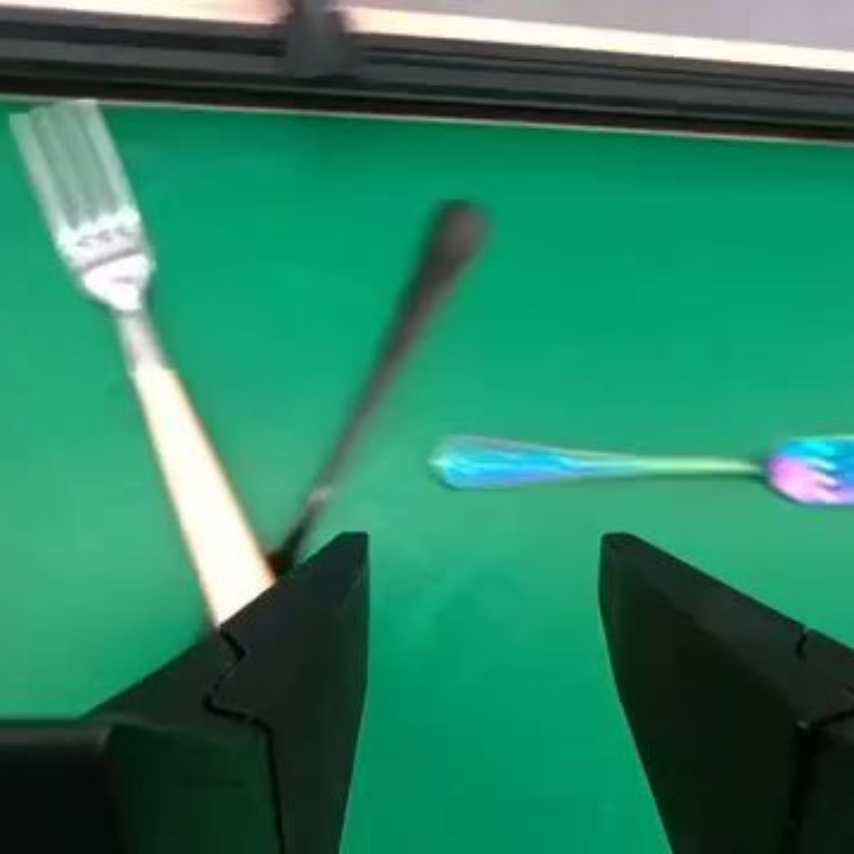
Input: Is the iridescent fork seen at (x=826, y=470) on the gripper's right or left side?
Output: Right.
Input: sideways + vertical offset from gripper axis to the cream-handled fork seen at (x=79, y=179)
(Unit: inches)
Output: 4.9 in left, 1.9 in up.
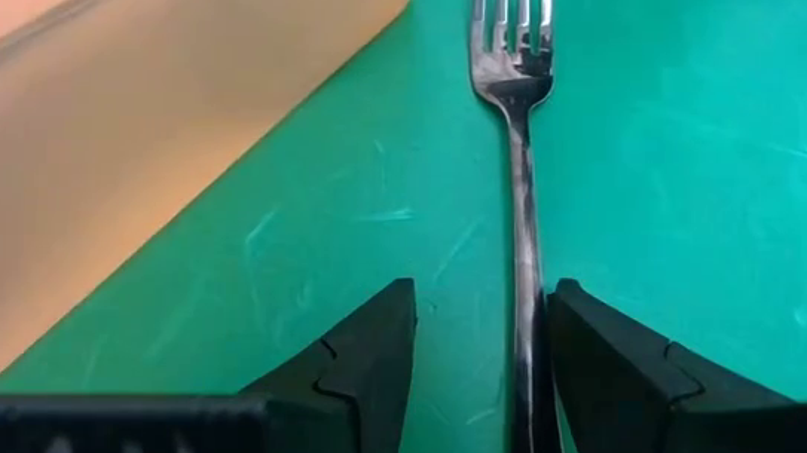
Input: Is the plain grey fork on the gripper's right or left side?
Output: Right.
